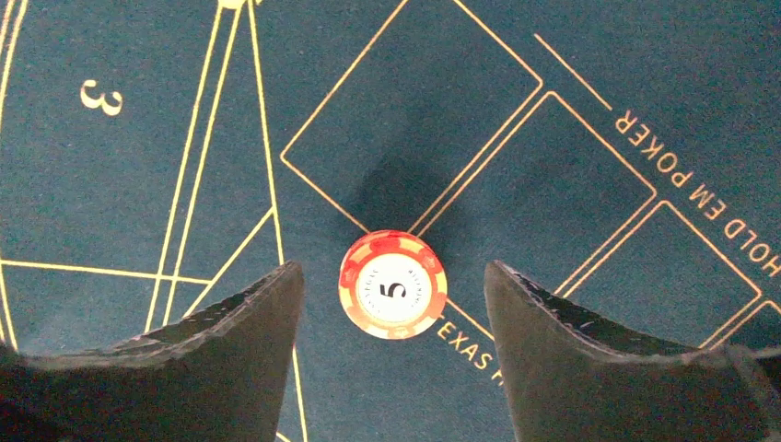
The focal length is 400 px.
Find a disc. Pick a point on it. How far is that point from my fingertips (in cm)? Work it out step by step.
Where the fingertips would meet: at (391, 269), depth ~ 14.9 cm
Disc: at (391, 272), depth ~ 14.4 cm
Forward = object depth - fingertip depth = 14.4 - 14.9 = -0.5 cm
Right of the fingertips ~ 0.0 cm
Down from the fingertips ~ 0.0 cm
Straight-line distance = sqrt(forward**2 + right**2 + down**2) = sqrt((-0.5)**2 + 0.0**2 + 0.0**2) = 0.5 cm
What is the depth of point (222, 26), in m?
0.151
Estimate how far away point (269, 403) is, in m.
0.108
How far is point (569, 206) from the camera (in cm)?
15.8
